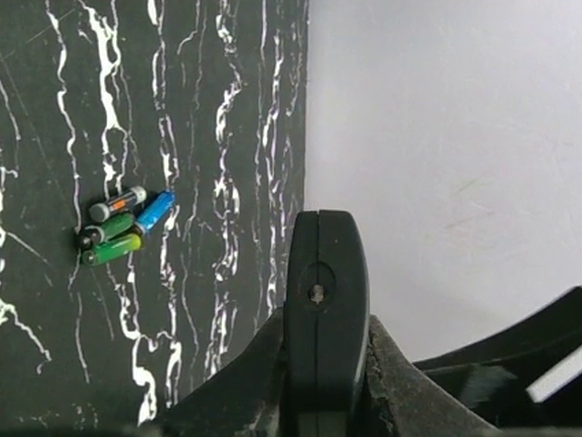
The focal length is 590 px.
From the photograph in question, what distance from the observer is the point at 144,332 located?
1.286 feet

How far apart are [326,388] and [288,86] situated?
57.7 centimetres

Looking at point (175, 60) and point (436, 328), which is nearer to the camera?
point (175, 60)

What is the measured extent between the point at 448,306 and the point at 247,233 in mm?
343

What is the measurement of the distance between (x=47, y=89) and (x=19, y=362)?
0.423ft

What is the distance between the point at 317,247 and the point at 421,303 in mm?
711

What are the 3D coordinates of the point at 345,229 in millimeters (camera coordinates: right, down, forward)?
(10, 2, 103)

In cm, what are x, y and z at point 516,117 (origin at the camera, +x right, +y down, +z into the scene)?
(27.2, -12.1, 69.7)

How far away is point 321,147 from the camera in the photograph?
775 mm

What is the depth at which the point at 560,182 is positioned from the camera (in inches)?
27.38

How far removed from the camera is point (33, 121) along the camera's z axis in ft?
0.927

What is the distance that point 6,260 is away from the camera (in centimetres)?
27.3

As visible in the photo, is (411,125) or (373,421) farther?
(411,125)

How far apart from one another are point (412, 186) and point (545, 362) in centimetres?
51.9

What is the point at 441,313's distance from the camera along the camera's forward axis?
0.777m

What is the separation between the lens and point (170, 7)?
1.290 feet

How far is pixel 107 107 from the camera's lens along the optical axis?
338 millimetres

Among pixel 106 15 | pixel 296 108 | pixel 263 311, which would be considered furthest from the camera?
pixel 296 108

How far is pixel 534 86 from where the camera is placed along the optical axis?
68.4 cm

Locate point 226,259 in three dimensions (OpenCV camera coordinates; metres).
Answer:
(-0.054, 0.036, 0.517)

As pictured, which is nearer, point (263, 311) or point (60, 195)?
point (60, 195)

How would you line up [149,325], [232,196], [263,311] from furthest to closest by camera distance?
[263,311], [232,196], [149,325]

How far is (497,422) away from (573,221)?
51.8 cm
